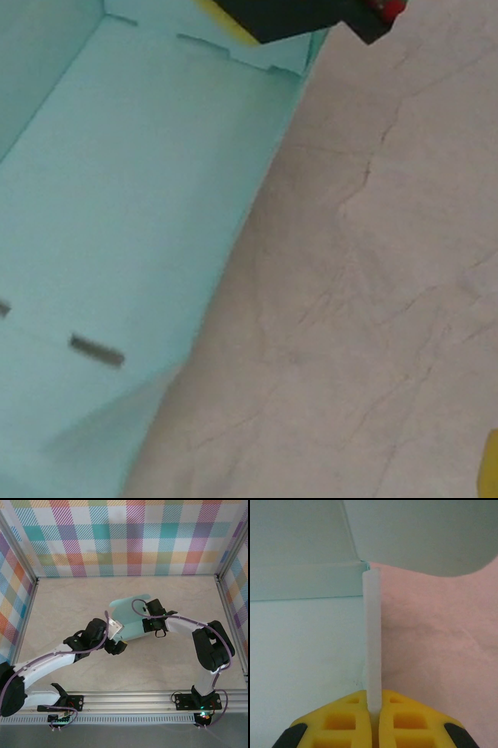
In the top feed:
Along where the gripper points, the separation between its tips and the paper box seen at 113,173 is 169 millimetres.
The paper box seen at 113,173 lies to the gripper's left.
